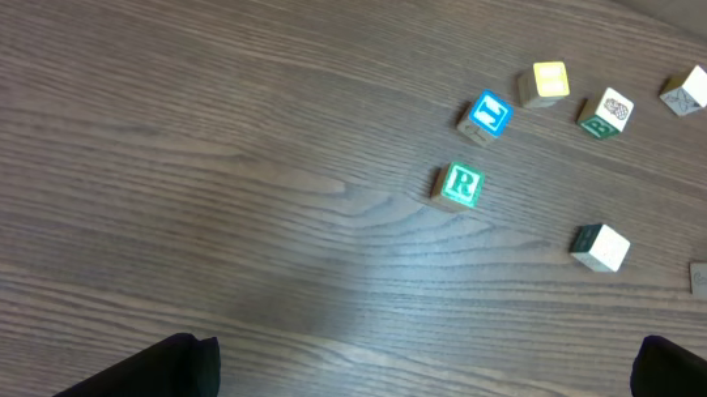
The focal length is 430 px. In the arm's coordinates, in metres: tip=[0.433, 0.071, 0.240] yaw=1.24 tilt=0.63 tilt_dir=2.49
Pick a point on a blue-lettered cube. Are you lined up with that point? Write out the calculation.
Blue-lettered cube: at (482, 123)
Spot straight below the gripper: (334, 295)
Gap right in the picture ≈ 0.112 m
Gap up in the picture ≈ 0.138 m
Picture right, in the arm's axes = (cos(yaw), sin(yaw)) = (cos(1.24), sin(1.24)) = (0.325, 0.946)
Picture up, in the arm's axes = (-sin(yaw), cos(yaw)) = (-0.946, 0.325)
Move = gap right × picture right + gap up × picture up = 0.112 × (0.325, 0.946) + 0.138 × (-0.946, 0.325) = (-0.094, 0.151) m
Target = tip + move = (0.433, 0.071) + (-0.094, 0.151) = (0.339, 0.222) m
Length of the move = √((-0.094)² + 0.151²) = 0.178 m
Lined up (within 0.02 m)? 0.178 ≥ 0.02, so no
